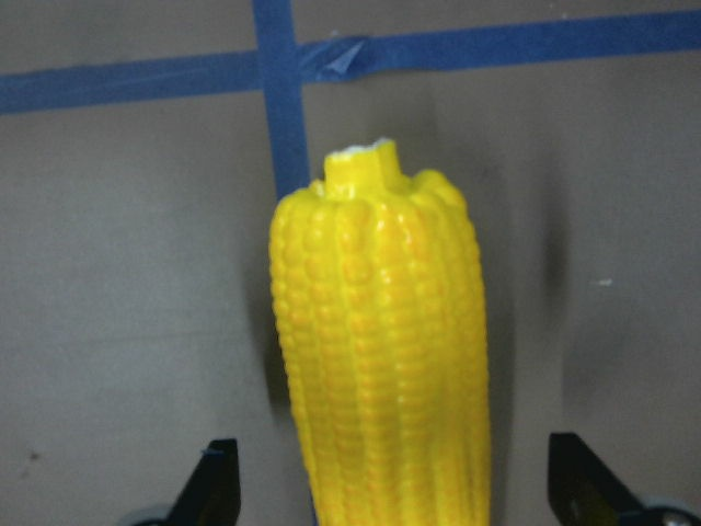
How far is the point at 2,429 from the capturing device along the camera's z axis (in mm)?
162

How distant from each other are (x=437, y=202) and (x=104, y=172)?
9.3 centimetres

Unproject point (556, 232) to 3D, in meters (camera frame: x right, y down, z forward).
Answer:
(0.060, -0.009, 0.150)

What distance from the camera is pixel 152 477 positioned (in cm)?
16.9

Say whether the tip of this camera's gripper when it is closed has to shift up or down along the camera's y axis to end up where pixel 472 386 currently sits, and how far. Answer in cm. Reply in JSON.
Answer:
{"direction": "up", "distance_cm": 2.9}

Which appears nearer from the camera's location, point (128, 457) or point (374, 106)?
point (374, 106)

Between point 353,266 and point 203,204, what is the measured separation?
61mm

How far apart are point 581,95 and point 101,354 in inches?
6.26

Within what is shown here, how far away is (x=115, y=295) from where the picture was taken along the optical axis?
0.151 metres

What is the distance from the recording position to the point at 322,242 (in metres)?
0.106

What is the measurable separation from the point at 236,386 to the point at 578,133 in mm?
126

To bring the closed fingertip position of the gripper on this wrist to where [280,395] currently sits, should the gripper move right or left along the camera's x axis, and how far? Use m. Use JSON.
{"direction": "left", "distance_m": 0.035}

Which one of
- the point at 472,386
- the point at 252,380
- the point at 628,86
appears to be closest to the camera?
the point at 472,386

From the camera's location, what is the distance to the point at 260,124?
5.47 inches

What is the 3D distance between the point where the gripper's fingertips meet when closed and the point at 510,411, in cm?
4.1

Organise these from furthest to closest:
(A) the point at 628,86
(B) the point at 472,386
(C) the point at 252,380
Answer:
(C) the point at 252,380, (A) the point at 628,86, (B) the point at 472,386

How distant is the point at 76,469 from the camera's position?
0.167m

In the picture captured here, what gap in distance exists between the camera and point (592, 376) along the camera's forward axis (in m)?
0.163

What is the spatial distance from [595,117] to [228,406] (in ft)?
0.455

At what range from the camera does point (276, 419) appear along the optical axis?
16.4 centimetres

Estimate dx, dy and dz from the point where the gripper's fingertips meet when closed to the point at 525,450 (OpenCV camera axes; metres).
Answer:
(0.046, 0.005, 0.010)

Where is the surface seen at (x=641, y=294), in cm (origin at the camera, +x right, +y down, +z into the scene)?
(8.9, 1.0, 15.6)

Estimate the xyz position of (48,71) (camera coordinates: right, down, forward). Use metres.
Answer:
(-0.080, -0.050, 0.134)

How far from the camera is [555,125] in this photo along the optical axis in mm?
141

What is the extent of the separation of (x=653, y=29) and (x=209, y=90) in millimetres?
120

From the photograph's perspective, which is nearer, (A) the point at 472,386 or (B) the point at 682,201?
(A) the point at 472,386

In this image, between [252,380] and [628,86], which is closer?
[628,86]
